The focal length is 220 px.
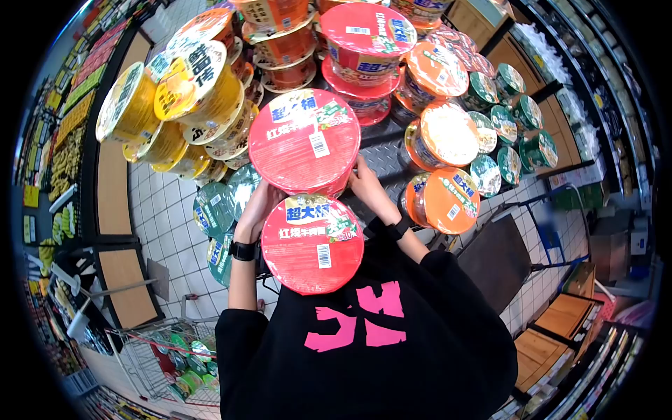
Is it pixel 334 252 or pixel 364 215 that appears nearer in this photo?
pixel 334 252

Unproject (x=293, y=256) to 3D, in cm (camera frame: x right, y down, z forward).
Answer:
(-6.8, 7.2, 30.3)

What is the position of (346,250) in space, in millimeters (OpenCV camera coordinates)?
(8, 62, 301)

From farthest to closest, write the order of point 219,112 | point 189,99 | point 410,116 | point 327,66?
point 410,116
point 327,66
point 219,112
point 189,99

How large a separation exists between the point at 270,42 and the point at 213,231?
47.2 cm

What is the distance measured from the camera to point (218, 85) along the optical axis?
0.754ft

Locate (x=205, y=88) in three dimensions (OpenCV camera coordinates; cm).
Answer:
(-18.2, -15.9, 21.5)

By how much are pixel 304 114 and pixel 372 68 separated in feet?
0.42

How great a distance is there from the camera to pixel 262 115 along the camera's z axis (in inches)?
10.56

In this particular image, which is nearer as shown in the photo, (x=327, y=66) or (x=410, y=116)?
(x=327, y=66)

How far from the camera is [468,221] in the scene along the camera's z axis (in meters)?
0.41

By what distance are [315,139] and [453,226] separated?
33.7 cm

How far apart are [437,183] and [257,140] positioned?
35.8cm

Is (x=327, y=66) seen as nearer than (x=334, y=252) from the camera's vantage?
No

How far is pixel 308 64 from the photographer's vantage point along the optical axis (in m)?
0.42

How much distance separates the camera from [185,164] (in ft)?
1.26

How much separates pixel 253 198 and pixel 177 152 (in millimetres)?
209

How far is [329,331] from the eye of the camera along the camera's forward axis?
0.750ft

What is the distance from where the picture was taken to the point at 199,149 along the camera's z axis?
0.39 meters

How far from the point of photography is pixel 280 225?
306mm

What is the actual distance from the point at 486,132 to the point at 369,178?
0.42 metres

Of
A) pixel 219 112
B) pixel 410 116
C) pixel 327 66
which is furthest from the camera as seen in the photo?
pixel 410 116

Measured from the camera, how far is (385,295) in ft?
0.85
